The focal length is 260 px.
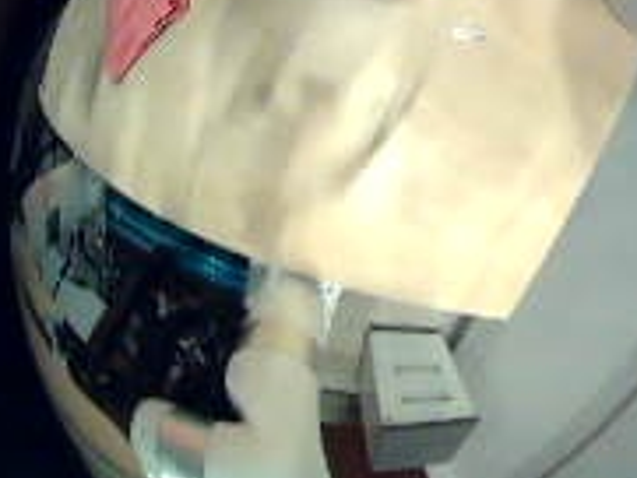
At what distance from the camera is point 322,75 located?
267 mm

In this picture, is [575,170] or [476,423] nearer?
[575,170]

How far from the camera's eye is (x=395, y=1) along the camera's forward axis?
216 mm

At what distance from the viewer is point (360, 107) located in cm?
27.2

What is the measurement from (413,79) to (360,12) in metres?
0.094

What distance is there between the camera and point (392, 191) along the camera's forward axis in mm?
306

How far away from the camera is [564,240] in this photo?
614 millimetres

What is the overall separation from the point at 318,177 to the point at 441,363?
3.843 feet

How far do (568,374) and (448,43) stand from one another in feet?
3.061

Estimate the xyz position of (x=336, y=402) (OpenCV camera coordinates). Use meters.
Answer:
(0.004, 1.042, 1.697)

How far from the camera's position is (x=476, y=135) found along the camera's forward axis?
0.255 meters

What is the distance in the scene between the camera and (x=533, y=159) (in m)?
0.250

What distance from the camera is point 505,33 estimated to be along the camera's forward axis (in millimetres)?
195

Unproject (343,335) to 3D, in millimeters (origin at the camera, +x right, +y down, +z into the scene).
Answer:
(100, 514, 1477)

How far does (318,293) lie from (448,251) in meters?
0.185

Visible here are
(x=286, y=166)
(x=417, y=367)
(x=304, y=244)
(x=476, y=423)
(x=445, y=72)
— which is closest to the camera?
(x=445, y=72)

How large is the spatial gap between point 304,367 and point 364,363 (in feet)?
3.821

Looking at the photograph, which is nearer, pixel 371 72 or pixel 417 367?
pixel 371 72

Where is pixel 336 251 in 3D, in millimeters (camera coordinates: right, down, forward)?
(22, 15, 353)

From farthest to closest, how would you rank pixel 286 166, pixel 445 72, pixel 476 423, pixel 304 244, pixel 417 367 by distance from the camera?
pixel 417 367 > pixel 476 423 > pixel 304 244 > pixel 286 166 > pixel 445 72

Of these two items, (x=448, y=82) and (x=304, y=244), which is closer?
(x=448, y=82)

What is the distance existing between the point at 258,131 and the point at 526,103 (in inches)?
12.59

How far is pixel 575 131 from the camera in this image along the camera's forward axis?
0.706ft
